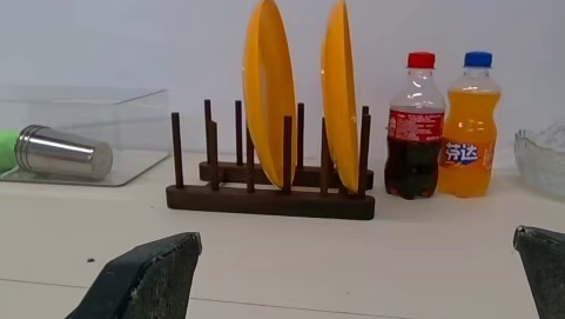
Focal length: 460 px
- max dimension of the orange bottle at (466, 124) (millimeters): 156
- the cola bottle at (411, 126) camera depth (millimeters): 477
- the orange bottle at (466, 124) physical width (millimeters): 55
